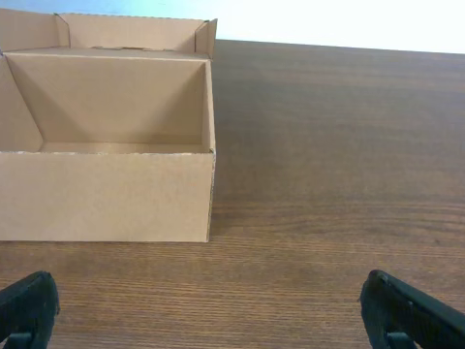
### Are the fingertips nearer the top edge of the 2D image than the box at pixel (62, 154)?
No.

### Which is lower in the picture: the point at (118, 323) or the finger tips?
The point at (118, 323).

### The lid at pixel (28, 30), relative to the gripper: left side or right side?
Left.

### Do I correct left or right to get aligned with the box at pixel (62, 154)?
Left.

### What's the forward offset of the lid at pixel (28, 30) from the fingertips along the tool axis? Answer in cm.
30.2 centimeters.

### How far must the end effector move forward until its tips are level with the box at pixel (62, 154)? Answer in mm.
108 millimeters.

